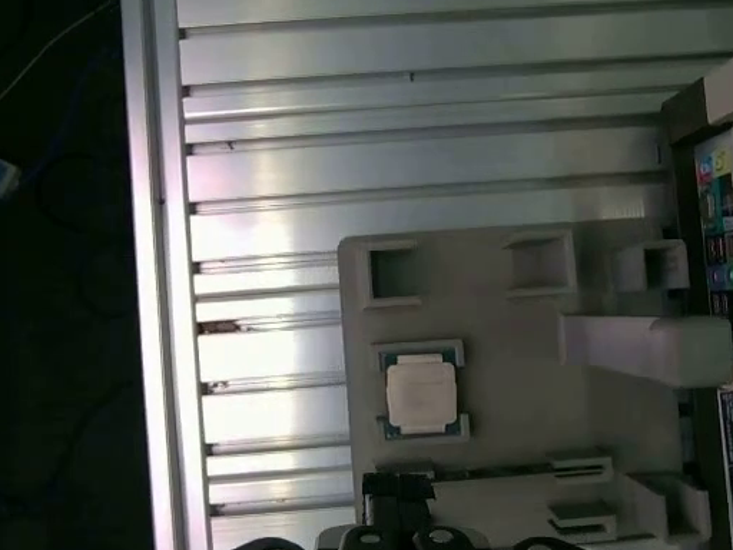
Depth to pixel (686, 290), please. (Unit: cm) 36.4 cm.
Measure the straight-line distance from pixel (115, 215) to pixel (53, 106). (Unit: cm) 27.1 cm.
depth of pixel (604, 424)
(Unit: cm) 37.0 cm.
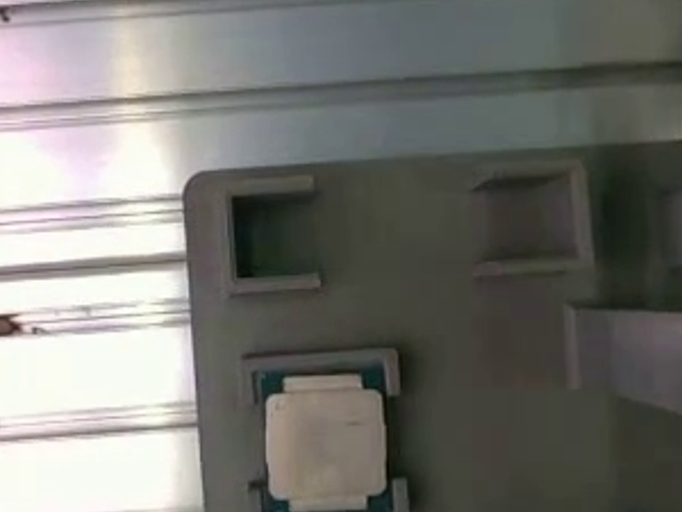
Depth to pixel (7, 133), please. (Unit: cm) 33.9 cm.
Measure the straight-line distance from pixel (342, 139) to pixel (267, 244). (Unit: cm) 5.0 cm.
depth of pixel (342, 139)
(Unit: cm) 34.8 cm.
